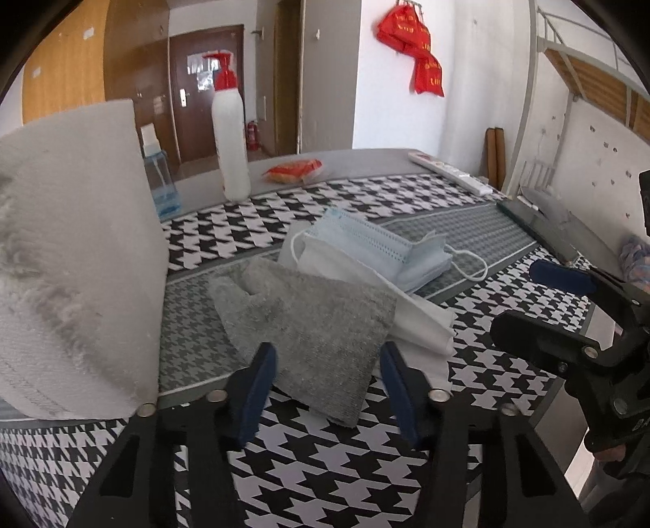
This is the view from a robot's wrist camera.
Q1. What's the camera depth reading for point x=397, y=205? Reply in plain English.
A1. The distance between the camera and point x=397, y=205 comes out to 30.2 cm.

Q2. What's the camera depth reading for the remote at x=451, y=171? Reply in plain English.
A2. The distance between the camera and the remote at x=451, y=171 comes out to 38.9 cm.

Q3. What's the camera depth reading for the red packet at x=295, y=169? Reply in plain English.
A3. The distance between the camera and the red packet at x=295, y=169 comes out to 32.8 cm.

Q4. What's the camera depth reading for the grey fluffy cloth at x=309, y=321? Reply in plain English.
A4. The distance between the camera and the grey fluffy cloth at x=309, y=321 comes out to 14.5 cm.

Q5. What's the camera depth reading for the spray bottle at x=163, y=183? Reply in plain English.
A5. The distance between the camera and the spray bottle at x=163, y=183 comes out to 25.6 cm.

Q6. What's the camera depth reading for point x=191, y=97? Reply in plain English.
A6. The distance between the camera and point x=191, y=97 comes out to 231.3 cm.

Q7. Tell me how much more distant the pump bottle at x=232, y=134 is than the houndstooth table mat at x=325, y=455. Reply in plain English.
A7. The difference in camera distance, the pump bottle at x=232, y=134 minus the houndstooth table mat at x=325, y=455, is 12.9 cm.

